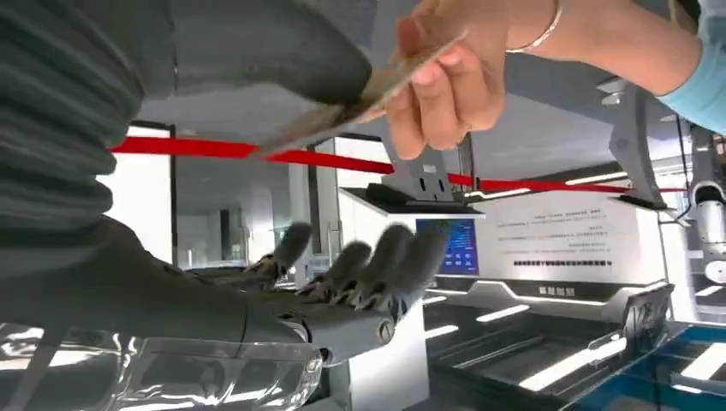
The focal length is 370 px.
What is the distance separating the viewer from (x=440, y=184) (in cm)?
133.6

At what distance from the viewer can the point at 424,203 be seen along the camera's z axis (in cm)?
125.7
